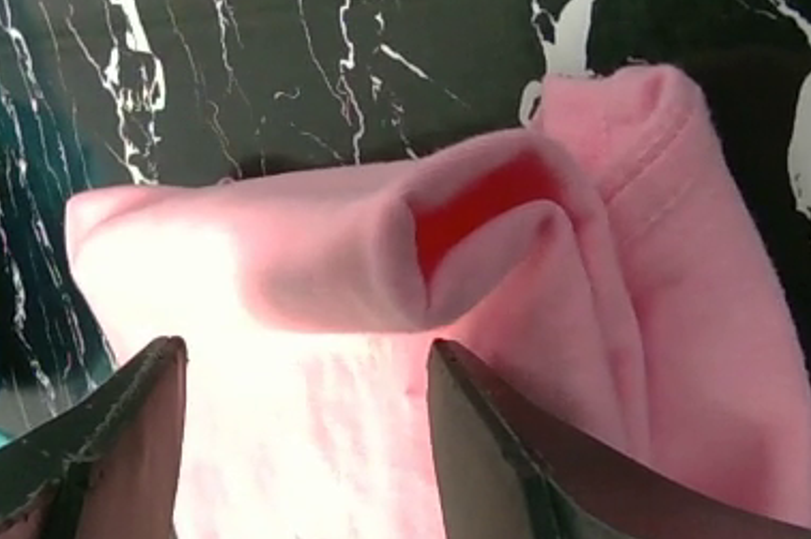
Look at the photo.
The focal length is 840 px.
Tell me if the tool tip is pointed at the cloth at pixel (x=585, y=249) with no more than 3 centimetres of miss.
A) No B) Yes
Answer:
A) No
